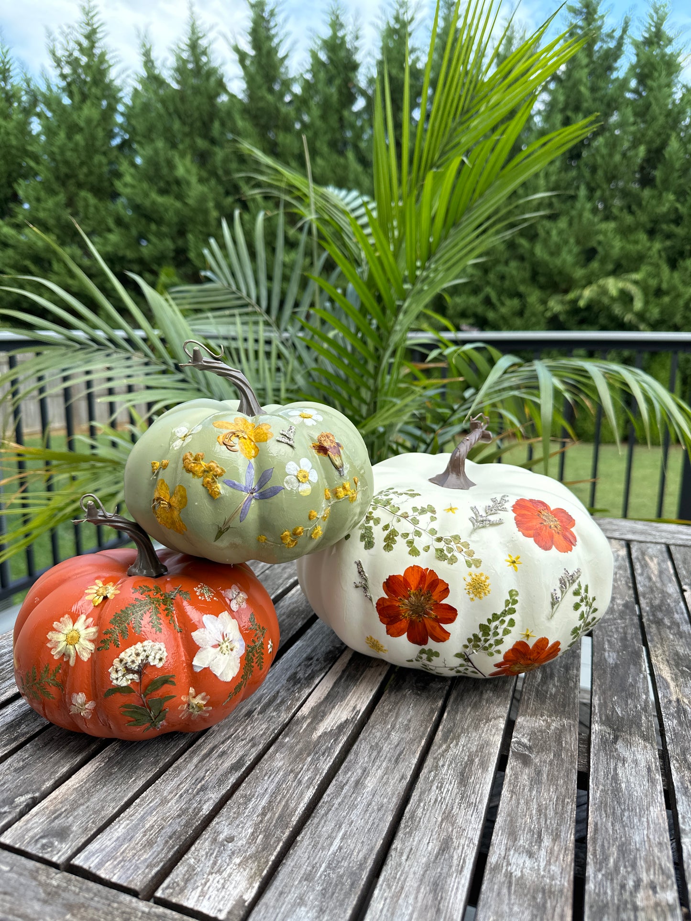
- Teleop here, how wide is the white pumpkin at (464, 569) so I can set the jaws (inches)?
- 9.0 in
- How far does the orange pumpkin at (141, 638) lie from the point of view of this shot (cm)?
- 49.9 cm
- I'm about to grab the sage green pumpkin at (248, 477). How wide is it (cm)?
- 15.6 cm
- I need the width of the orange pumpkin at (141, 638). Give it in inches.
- 6.5 in
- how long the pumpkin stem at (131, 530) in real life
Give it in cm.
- 7.5 cm
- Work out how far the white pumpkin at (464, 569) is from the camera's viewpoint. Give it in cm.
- 58.1 cm
